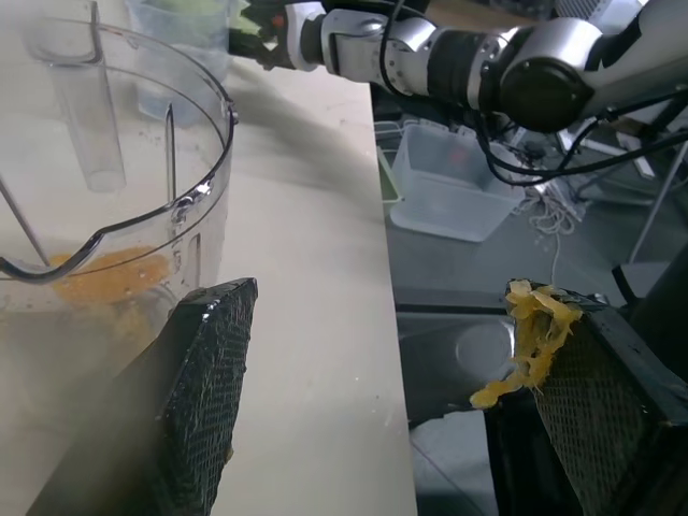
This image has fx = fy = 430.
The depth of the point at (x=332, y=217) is 41.2 centimetres.
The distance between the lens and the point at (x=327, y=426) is 28.7 centimetres.
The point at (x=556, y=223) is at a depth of 149.9 centimetres.
